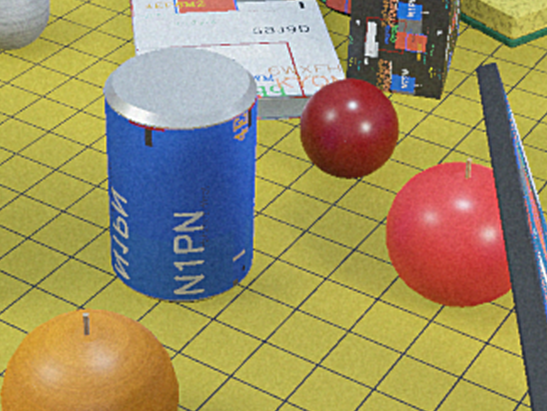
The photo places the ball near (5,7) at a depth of 86.3 cm.
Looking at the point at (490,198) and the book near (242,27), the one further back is the book near (242,27).
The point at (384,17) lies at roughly 84.0 cm from the camera.
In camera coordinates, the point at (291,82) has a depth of 84.5 cm.
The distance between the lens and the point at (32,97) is 85.2 cm.
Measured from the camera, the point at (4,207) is 75.3 cm away.
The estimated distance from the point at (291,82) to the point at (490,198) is 22.1 cm.
